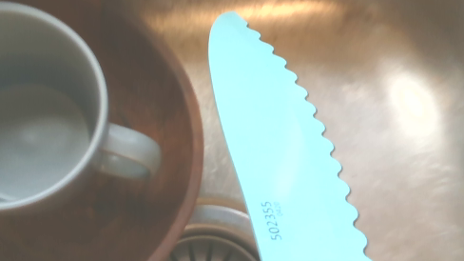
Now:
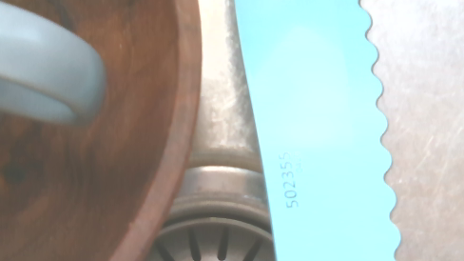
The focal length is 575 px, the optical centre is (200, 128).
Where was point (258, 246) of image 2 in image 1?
[230, 252]
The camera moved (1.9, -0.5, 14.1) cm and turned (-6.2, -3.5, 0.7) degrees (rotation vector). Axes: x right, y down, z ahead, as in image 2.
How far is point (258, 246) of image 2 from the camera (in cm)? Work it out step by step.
In image 1: (230, 252)
Lens distortion: small
With the camera's turn undone = (230, 252) rotated by (6.2, 3.5, -0.7) degrees = (266, 188)
Shift in y = 188 - 246 = -58 px
Pixels from centre = 188 - 128 = 60 px
Depth = (focal length * move down - pixels from centre * move ahead) / shift = (575 * (-0.5) - 60 * 14.1) / (-58) = (-287.5 - 846) / (-58) = -1133.5 / (-58) = 19.5 cm
